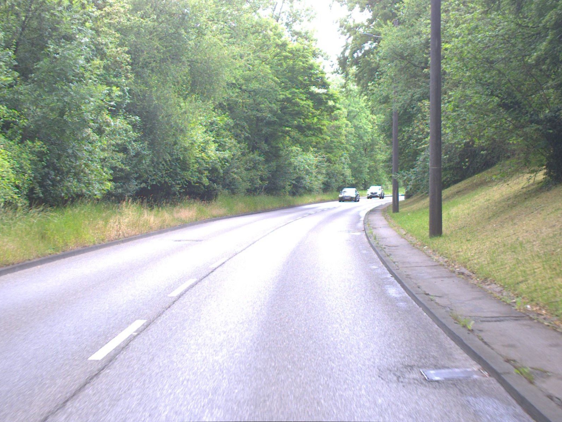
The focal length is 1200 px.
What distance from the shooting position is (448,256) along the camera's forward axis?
24.9m

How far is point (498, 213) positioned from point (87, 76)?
11.8 meters

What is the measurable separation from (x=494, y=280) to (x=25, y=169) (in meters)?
13.9

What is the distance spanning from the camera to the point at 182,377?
9.60m

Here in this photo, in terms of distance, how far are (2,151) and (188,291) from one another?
8.23 m

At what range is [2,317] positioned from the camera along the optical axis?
14.1 metres

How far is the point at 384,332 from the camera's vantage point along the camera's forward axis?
12799mm

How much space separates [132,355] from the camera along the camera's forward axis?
10.9 m

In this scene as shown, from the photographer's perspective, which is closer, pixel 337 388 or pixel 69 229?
pixel 337 388

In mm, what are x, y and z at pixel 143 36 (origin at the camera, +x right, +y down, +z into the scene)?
(-4783, -6050, 41865)

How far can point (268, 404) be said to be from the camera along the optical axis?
850 centimetres

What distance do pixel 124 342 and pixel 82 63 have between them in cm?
1903

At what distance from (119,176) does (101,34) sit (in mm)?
5282

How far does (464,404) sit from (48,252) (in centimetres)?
1622

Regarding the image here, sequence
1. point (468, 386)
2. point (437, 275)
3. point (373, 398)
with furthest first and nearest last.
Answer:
point (437, 275) → point (468, 386) → point (373, 398)

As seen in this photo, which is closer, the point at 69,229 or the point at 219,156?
the point at 69,229

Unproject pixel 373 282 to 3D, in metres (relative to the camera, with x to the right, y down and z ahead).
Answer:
(1.49, 1.14, 19.45)

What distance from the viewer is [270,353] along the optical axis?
1108 cm

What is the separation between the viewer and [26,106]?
29.6m

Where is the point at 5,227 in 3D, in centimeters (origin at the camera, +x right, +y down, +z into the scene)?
(-508, 31, 2218)

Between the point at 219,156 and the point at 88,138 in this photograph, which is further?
the point at 219,156

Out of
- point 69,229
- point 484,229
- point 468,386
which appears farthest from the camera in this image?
point 484,229

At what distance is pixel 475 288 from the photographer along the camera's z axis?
17.1 metres
